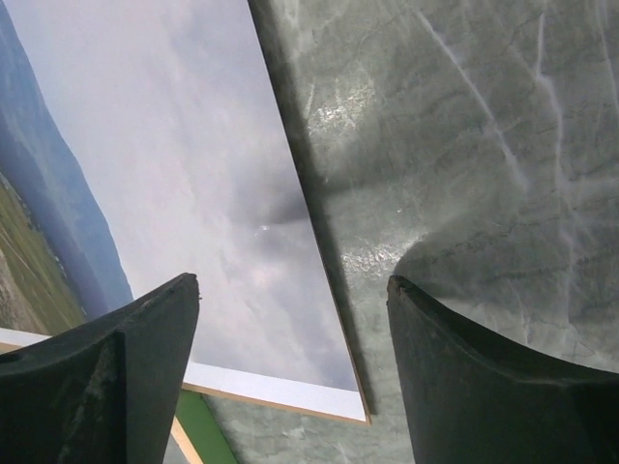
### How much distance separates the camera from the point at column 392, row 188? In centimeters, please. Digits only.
13.6

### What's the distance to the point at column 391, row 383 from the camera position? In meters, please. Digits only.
0.176

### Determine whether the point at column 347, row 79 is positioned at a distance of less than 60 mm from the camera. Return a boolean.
False

